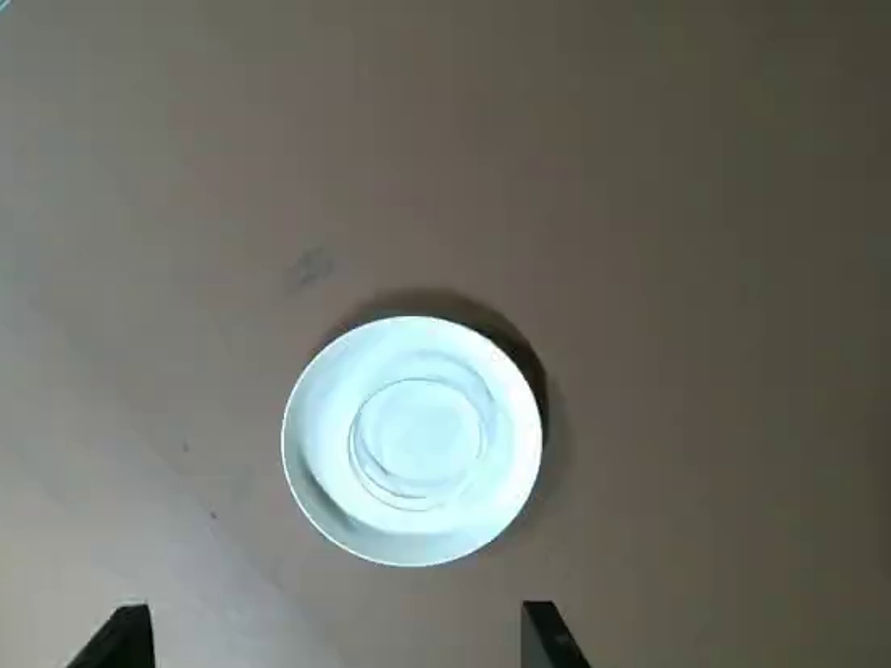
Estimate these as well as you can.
Give the lateral move that would center the gripper on the white plate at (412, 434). Use a full sentence.
The horizontal offset in the image from the tool tip to the white plate is 3.3cm right.
how far till the fingertips are even with the white plate
Use a full sentence.
Along the gripper's pointing direction, the white plate lies ahead of the fingertips by 30.1cm.
